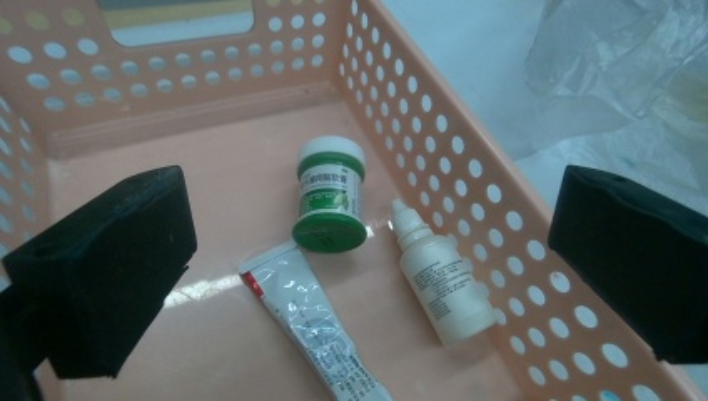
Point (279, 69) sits 10.0 inches from the camera.
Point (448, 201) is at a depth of 7.6 inches.
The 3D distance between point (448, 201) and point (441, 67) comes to 6.9 inches.
